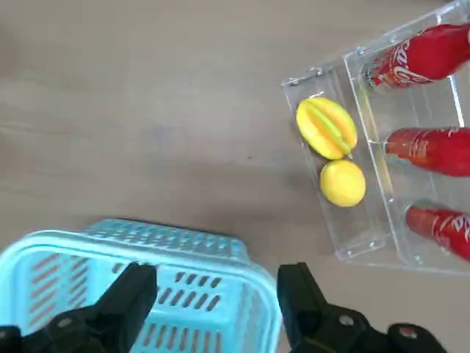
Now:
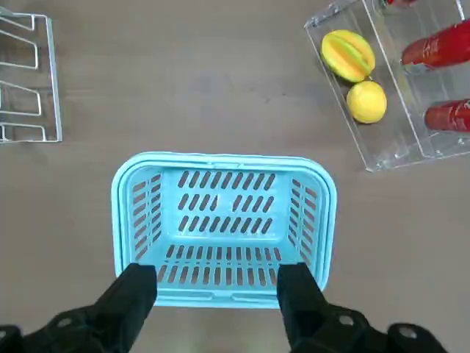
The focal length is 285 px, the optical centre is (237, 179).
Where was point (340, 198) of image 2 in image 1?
hidden
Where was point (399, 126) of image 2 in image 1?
[379, 210]
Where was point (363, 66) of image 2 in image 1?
[341, 145]
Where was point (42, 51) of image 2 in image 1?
out of view
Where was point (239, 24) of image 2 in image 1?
[206, 72]
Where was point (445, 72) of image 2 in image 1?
hidden
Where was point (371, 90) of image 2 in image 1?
[348, 172]
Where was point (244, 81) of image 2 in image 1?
[205, 137]
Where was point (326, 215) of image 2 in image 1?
[266, 336]
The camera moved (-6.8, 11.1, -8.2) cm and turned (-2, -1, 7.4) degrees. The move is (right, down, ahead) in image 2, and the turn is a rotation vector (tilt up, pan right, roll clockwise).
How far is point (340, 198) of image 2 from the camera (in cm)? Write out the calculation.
In image 1: hidden, so can't triangulate
Depth by eye ≈ 59.3 cm
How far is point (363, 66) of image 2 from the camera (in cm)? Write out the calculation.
In image 1: (341, 145)
Lens distortion: small
With the camera's turn undone = (341, 145) rotated by (2, 1, -7.4) degrees = (341, 121)
Shift in y = 121 - 66 = 55 px
Pixels from centre = 121 - 179 = -58 px
Depth = (focal length × move down - pixels from centre × move ahead) / shift = (285 × 11.1 - (-58) × (-8.2)) / 55 = (3163.5 - 475.6) / 55 = 2687.9 / 55 = 48.9 cm
